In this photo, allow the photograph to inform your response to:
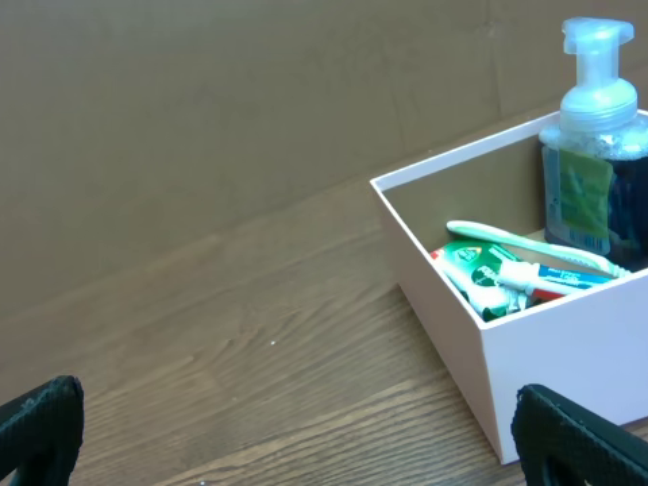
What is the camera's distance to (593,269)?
31.5cm

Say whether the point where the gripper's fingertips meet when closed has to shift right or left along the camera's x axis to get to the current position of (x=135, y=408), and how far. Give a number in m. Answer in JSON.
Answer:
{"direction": "left", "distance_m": 0.154}

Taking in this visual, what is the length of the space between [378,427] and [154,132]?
0.439 meters

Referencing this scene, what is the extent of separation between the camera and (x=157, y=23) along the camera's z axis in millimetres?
487

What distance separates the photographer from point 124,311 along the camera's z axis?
0.510 metres

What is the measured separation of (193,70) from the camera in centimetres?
51.7

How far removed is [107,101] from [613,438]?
0.571 m

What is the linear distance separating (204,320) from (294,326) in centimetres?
10.9

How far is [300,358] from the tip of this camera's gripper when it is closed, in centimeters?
26.7

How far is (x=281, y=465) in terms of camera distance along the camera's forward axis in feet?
0.910

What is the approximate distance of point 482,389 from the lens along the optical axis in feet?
0.731

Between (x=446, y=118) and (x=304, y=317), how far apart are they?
378 millimetres

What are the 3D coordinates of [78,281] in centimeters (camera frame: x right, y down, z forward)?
(-34.8, 5.5, 60.3)

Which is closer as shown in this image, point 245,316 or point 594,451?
point 594,451

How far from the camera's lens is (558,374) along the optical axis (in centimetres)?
20.8

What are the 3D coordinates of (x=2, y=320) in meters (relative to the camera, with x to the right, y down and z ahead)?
(-0.457, 0.110, 0.595)

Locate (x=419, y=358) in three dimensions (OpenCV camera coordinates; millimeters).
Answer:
(68, 83, 318)

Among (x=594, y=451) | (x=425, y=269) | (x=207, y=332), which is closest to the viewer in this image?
(x=594, y=451)

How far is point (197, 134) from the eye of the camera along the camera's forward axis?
1.810 ft

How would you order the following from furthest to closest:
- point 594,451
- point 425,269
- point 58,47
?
point 58,47 → point 425,269 → point 594,451

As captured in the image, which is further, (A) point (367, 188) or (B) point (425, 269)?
(A) point (367, 188)

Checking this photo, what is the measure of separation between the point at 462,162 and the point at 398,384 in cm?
17.8

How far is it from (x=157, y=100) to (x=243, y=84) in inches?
4.20

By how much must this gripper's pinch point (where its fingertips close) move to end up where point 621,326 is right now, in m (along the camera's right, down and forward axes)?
(0.137, 0.003, 0.104)

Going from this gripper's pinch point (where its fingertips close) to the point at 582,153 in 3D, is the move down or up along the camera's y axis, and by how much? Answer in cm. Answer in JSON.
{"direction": "up", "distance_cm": 9.4}

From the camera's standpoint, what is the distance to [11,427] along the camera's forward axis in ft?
0.225
